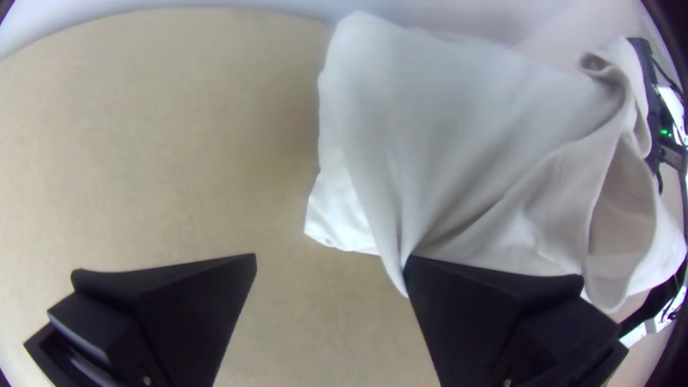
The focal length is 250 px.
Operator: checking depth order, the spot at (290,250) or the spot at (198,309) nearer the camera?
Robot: the spot at (198,309)
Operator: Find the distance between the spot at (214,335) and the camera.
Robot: 6.9 centimetres
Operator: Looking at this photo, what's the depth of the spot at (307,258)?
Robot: 16.8 centimetres
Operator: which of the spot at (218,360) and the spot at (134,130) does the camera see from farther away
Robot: the spot at (134,130)
